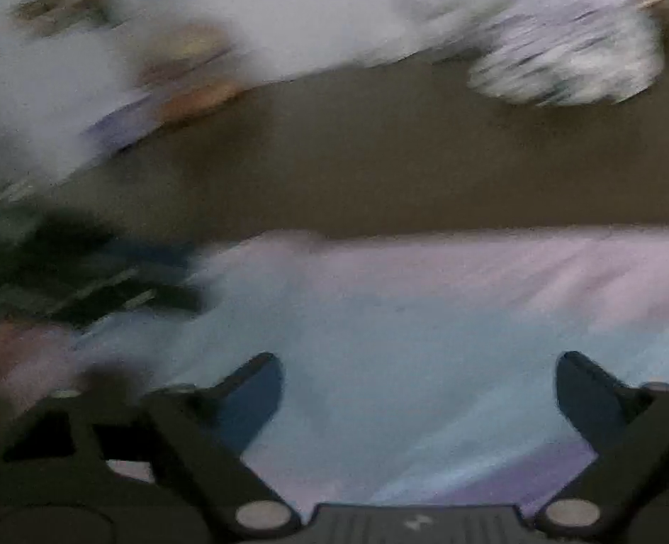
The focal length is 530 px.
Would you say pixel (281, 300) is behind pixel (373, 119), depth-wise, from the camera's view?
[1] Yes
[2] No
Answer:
2
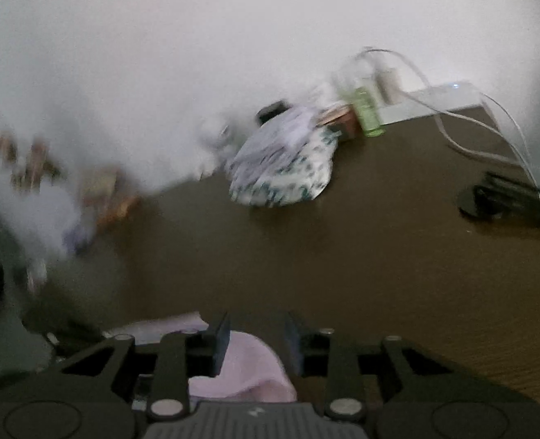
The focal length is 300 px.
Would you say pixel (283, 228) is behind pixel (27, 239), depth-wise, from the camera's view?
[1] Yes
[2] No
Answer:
2
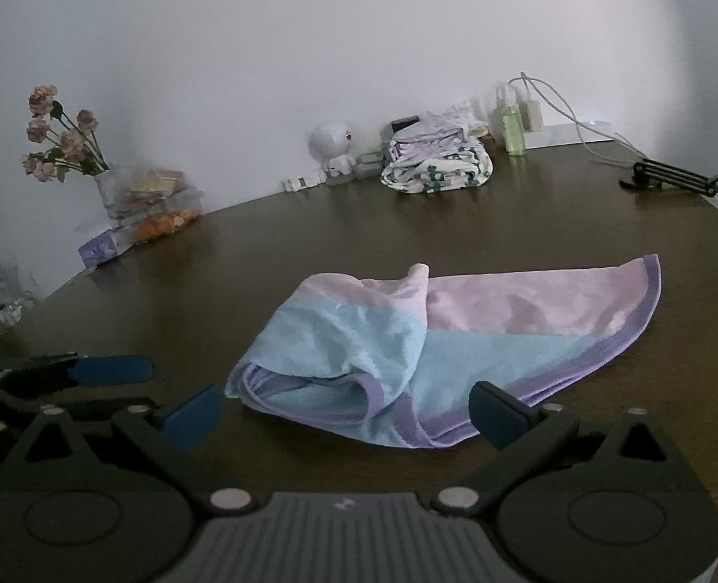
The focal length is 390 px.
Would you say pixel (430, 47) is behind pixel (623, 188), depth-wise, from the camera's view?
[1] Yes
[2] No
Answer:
1
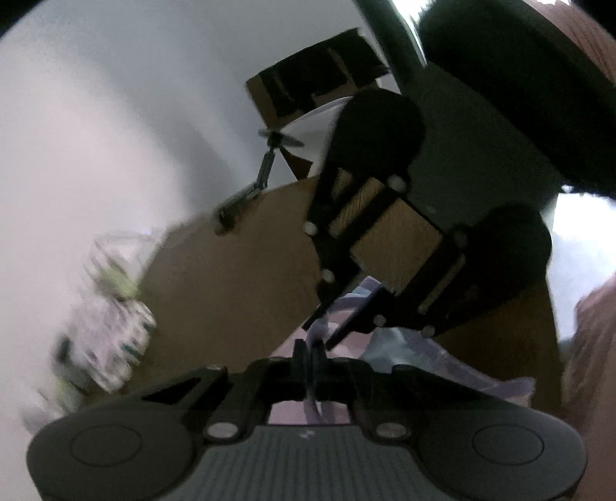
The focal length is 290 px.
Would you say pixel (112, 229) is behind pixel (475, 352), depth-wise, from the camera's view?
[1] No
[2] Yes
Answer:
2
